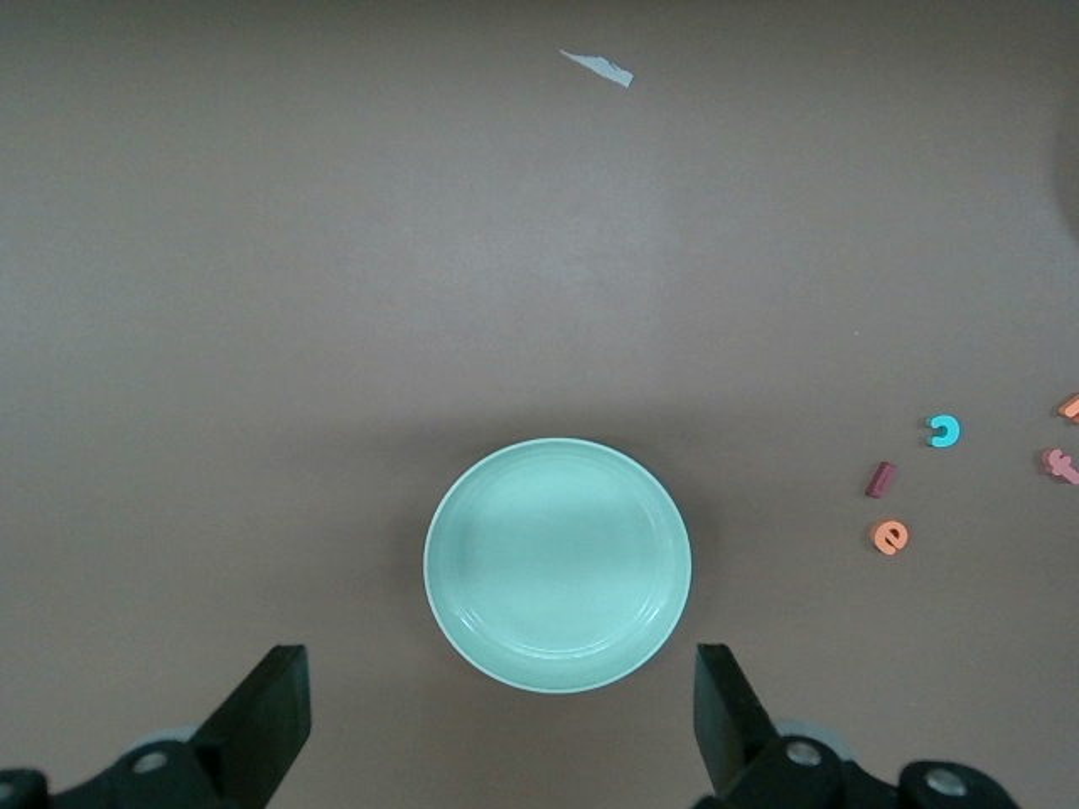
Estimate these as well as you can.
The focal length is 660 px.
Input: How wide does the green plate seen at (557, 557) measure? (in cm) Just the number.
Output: 20
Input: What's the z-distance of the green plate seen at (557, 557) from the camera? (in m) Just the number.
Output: 0.50
